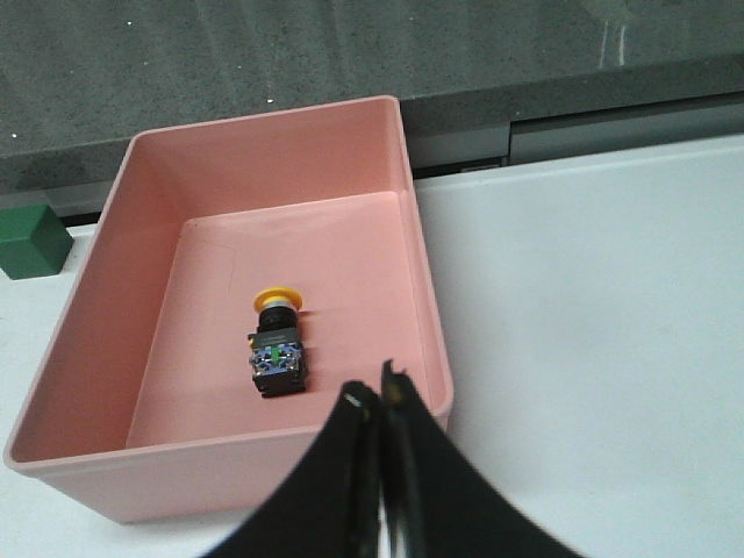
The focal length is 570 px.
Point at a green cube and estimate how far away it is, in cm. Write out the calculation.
Location: (35, 238)
Endpoints: (36, 205), (36, 276)
Size in the image = 276 - 205 = 71 px
Actual size ≈ 6.7 cm
Distance = focal length × actual size / size in the image = 570 × 6.7 / 71 = 53.8 cm
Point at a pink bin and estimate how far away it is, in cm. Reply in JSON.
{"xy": [145, 421], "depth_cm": 41.9}
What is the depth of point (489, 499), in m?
0.072
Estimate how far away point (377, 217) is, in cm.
54.3
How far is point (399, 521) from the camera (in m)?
0.082
